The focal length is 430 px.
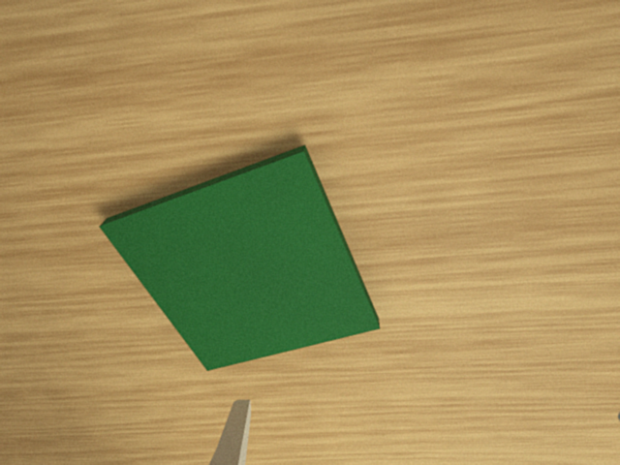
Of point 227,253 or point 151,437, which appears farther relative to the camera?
point 151,437

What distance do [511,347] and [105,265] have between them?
0.750ft

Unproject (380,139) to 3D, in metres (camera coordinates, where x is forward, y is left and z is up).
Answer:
(0.183, -0.030, 0.040)

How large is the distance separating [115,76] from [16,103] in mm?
48

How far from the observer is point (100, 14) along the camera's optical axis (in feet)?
0.54

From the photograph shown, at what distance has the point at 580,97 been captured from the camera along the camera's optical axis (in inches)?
6.67

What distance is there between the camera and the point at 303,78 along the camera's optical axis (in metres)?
0.17

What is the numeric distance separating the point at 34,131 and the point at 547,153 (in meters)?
0.23

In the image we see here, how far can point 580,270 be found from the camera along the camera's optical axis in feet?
0.70

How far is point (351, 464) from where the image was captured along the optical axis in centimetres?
31.2

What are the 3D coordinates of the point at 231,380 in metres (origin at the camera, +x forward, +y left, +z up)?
(0.271, 0.050, -0.094)

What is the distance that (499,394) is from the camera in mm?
263

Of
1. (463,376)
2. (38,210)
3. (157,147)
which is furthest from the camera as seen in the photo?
(463,376)

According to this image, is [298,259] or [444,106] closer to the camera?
[444,106]

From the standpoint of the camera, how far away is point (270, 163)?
0.18 metres

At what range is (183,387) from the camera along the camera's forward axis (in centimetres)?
27.7

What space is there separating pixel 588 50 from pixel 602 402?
0.696 feet
